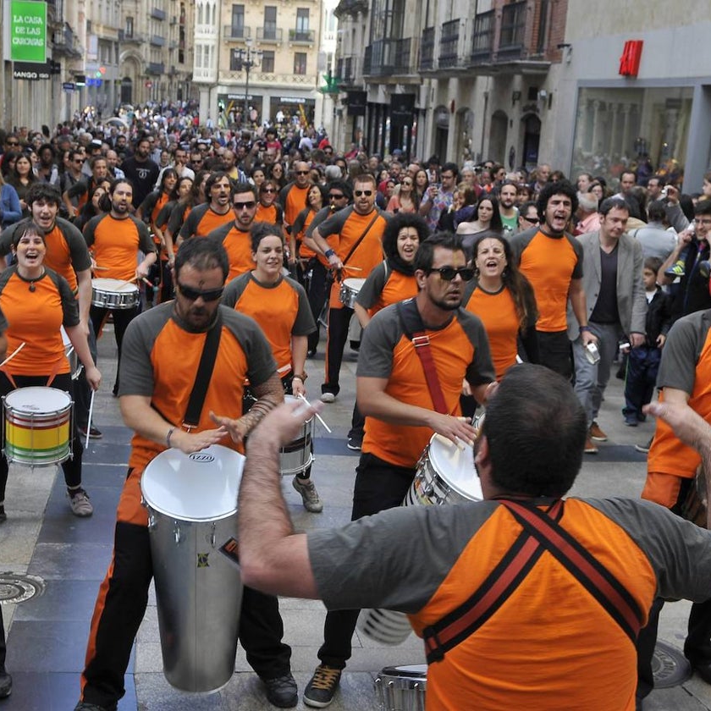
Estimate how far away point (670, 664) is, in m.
5.379
